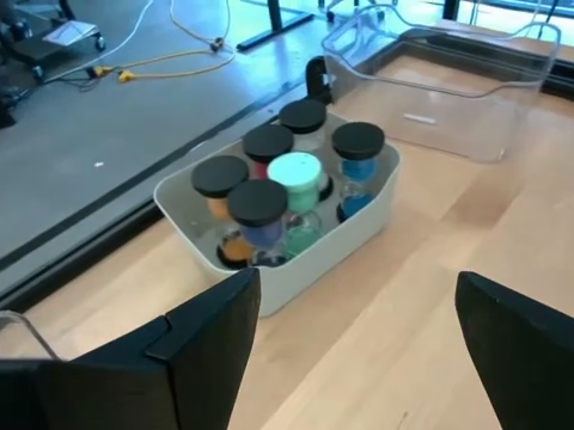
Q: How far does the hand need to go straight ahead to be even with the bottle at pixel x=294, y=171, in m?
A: 0.214
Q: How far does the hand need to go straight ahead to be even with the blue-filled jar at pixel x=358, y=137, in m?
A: 0.244
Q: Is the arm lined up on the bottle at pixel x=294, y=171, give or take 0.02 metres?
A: No.
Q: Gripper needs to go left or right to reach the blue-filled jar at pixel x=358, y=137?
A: right
